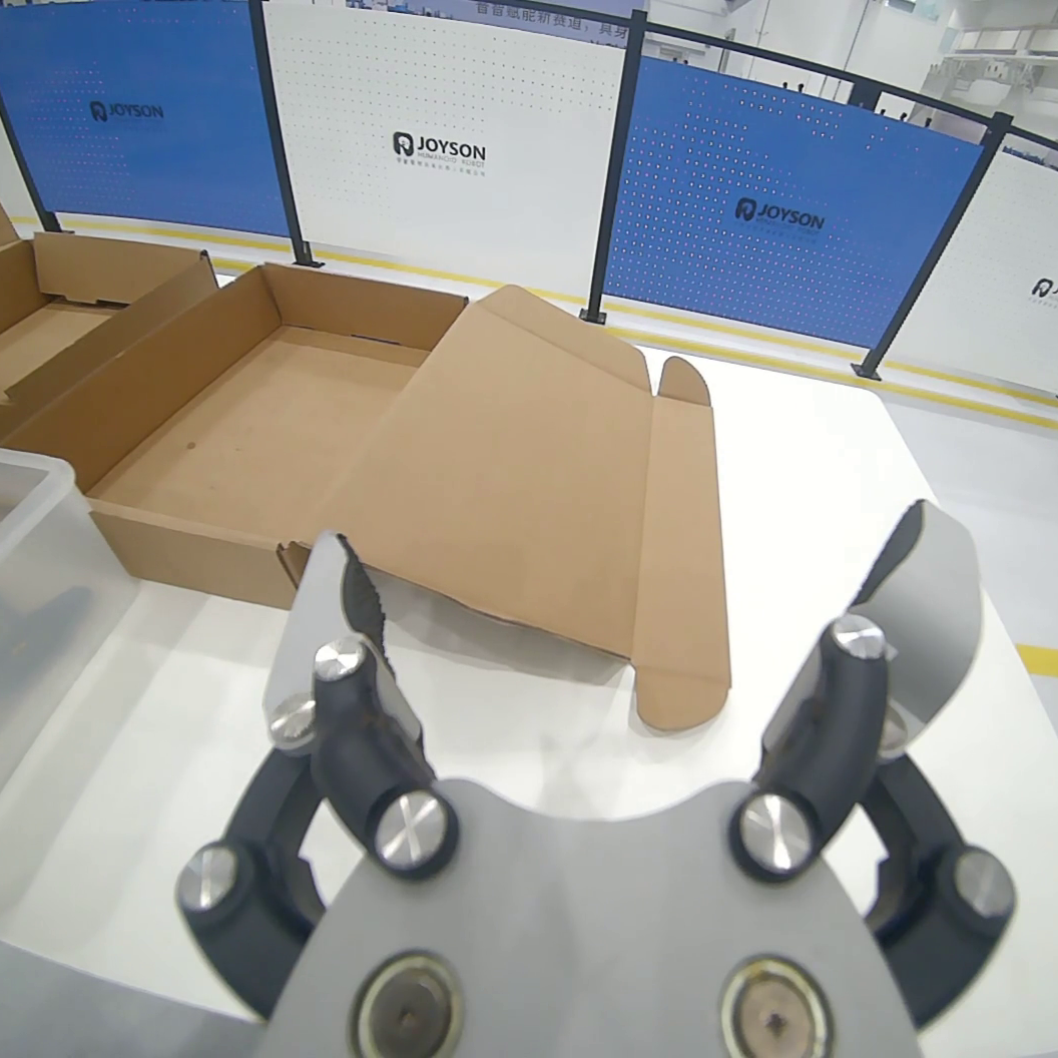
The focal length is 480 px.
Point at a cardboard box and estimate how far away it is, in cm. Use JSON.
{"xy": [499, 457], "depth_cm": 34.8}
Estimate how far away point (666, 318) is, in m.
2.501
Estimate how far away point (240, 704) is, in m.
0.250
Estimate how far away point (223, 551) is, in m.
0.251
